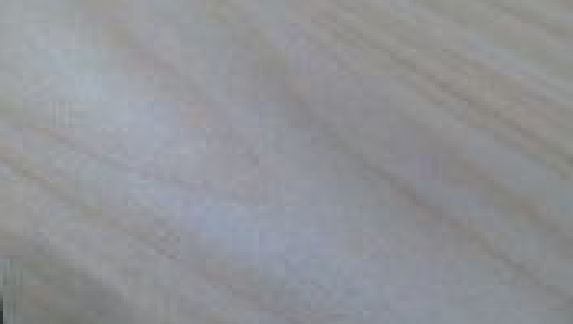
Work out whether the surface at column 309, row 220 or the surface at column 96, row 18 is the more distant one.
surface at column 96, row 18
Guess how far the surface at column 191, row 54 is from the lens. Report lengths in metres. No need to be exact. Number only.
0.13
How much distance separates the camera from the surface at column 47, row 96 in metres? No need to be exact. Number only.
0.12
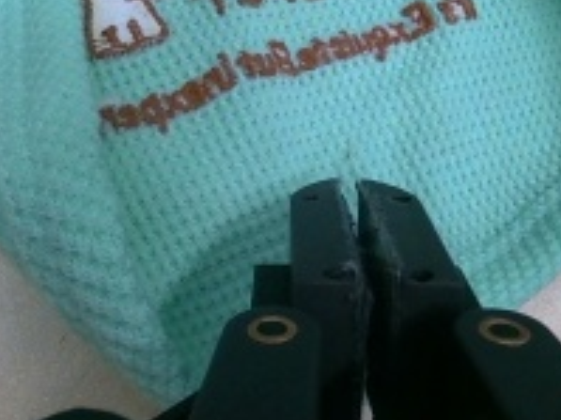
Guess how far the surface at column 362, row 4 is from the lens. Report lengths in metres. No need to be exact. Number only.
0.11
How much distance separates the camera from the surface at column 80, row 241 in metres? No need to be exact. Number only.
0.09
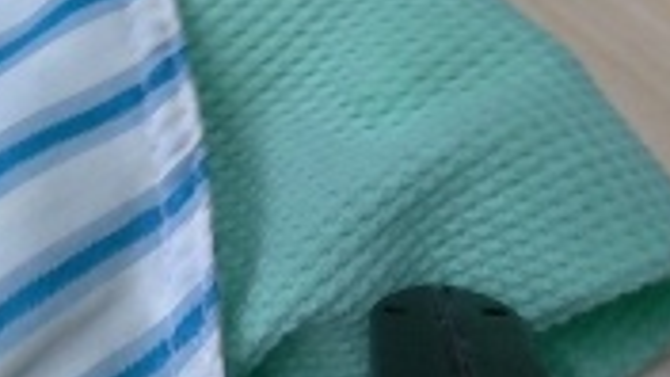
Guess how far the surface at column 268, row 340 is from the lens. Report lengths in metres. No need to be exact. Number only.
0.10
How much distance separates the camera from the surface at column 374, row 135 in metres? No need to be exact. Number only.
0.11
